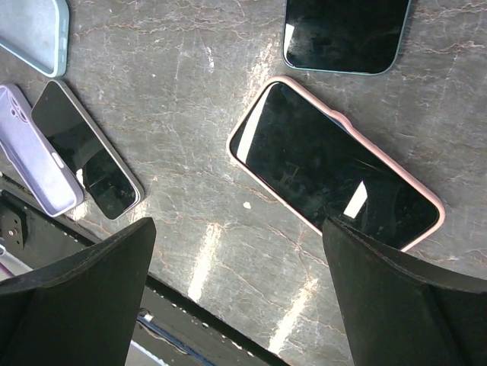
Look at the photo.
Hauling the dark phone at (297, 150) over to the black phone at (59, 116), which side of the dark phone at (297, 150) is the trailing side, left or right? right
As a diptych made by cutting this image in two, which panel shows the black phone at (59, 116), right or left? left
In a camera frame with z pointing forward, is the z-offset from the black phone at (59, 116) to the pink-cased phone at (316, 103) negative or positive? negative
